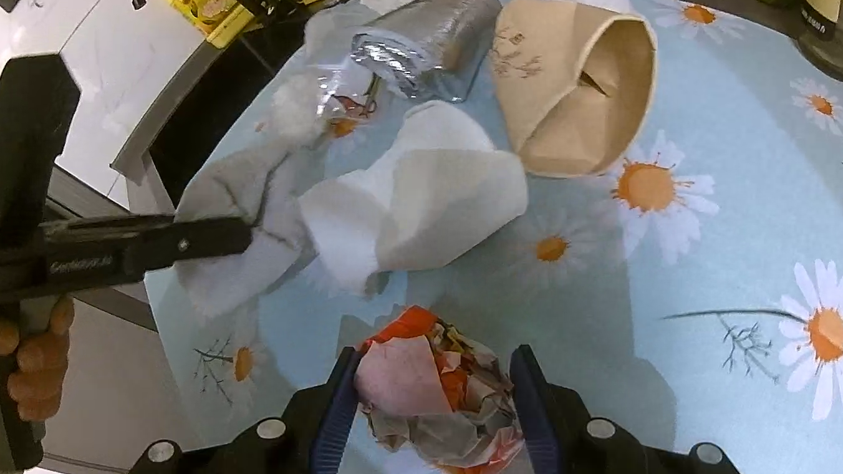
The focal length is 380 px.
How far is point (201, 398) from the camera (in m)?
0.210
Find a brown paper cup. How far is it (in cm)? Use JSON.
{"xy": [573, 70], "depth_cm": 11.9}
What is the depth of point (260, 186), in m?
0.177
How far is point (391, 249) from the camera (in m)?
0.138
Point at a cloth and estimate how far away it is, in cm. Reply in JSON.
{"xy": [442, 188], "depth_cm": 14.1}
